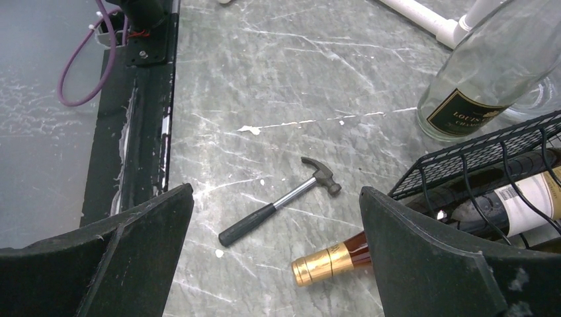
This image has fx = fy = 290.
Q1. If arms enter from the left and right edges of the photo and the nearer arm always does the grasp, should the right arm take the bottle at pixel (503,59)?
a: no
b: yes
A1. b

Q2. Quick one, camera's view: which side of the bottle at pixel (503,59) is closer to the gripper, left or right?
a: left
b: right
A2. a

